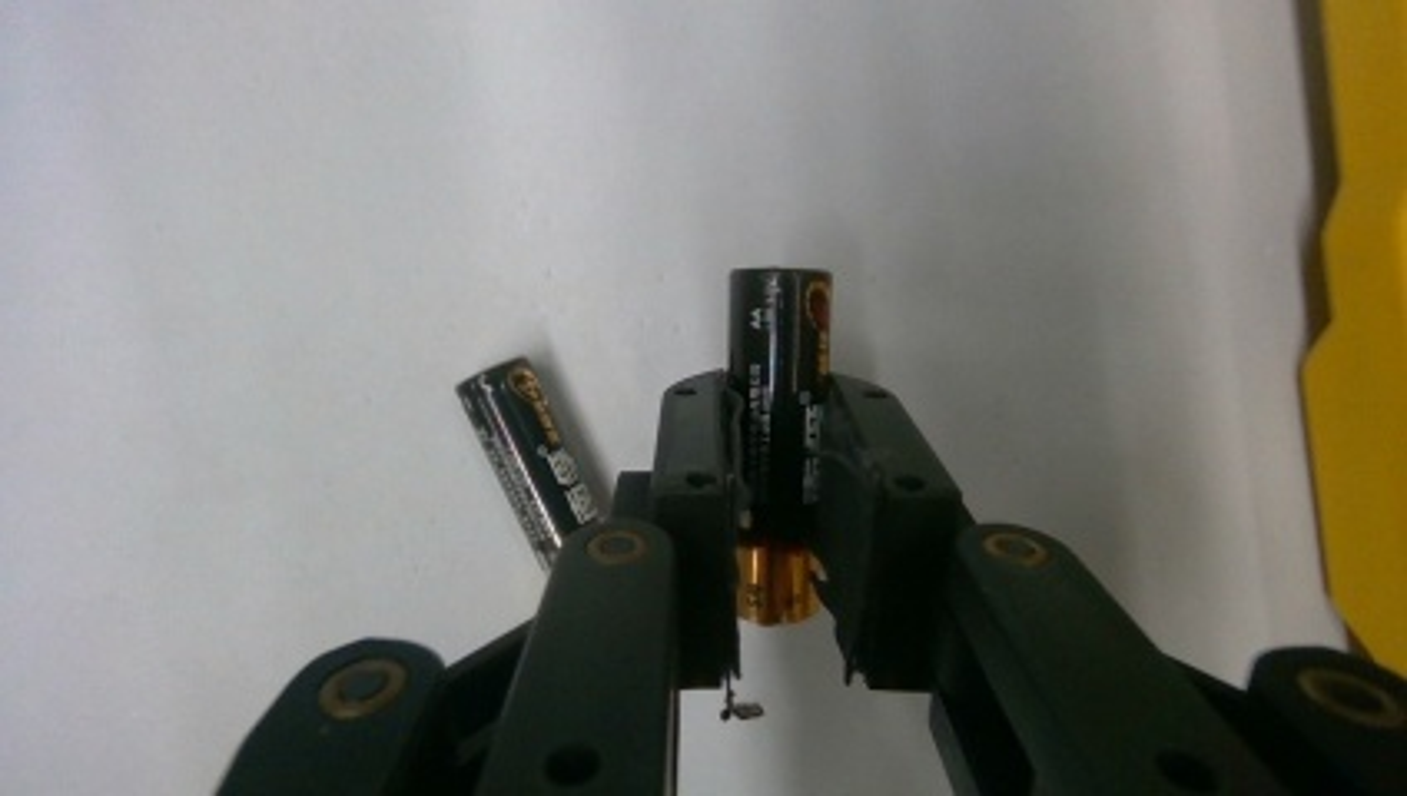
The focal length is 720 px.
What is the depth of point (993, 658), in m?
0.060
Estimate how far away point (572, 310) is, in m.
0.139
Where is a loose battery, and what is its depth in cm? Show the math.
Location: (535, 452)
Opposite edges: (499, 476), (562, 447)
Span in the image = sqrt((562 - 499)**2 + (476 - 447)**2) = 69 px
Physical span ~ 1.3 cm
Distance = focal length * physical span / span in the image = 720 * 1.3 / 69 = 13.6 cm
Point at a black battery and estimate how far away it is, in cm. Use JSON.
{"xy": [781, 353], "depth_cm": 8.8}
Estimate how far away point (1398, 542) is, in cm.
12.7
